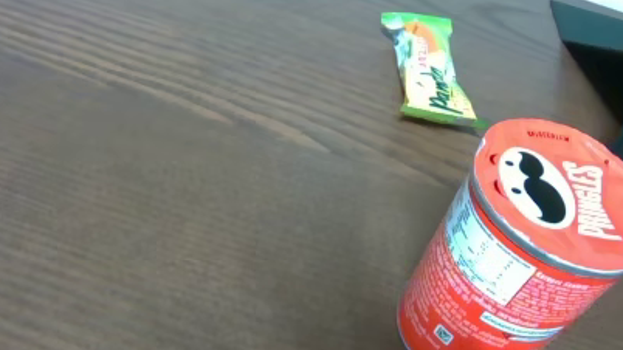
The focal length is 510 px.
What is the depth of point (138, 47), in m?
0.328
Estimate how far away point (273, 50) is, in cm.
35.8
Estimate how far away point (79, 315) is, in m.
0.213
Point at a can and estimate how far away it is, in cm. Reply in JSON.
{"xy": [530, 253], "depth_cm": 16.0}
